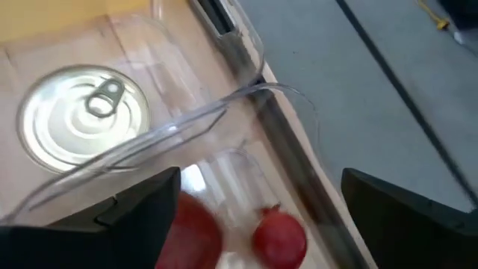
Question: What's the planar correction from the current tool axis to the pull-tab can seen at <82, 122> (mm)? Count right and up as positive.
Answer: (-124, 3)

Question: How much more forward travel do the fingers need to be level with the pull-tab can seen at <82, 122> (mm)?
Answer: 71

